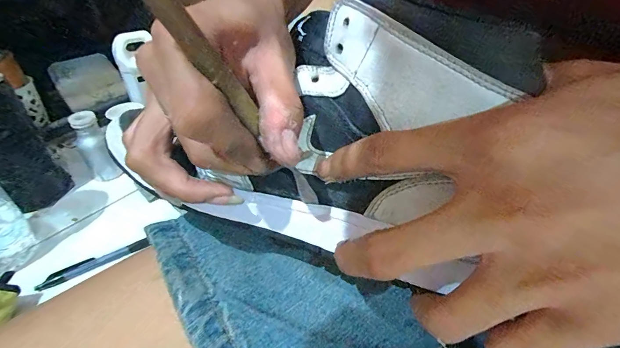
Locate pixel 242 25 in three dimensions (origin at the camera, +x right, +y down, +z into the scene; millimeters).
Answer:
(-32, -69, 151)

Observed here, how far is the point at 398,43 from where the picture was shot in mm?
139

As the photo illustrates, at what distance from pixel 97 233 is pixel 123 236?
0.035m

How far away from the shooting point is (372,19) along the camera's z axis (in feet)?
0.486

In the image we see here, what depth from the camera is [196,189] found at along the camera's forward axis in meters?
0.165

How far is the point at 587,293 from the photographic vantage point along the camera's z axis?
9.8 cm

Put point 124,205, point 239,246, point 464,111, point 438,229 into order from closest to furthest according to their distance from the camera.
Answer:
point 438,229, point 464,111, point 239,246, point 124,205

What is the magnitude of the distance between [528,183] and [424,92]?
0.057 metres

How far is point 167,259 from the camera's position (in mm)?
210

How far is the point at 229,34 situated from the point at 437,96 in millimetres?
96

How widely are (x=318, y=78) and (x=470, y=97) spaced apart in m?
0.080

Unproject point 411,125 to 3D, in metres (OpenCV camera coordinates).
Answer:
(0.044, -0.021, 0.142)

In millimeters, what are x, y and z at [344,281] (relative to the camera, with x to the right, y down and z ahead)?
(23, 71, 213)

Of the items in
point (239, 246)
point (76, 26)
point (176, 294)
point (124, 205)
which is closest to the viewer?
point (176, 294)

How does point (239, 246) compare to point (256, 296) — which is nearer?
point (256, 296)

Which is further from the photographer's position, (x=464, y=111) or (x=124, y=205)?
(x=124, y=205)

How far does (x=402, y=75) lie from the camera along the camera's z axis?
14.0cm

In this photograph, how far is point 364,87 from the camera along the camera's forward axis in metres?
0.156

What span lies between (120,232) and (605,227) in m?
0.548

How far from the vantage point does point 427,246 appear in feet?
0.367

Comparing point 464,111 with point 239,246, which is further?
point 239,246

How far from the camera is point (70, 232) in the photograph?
0.445 m

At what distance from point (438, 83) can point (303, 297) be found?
0.147 m
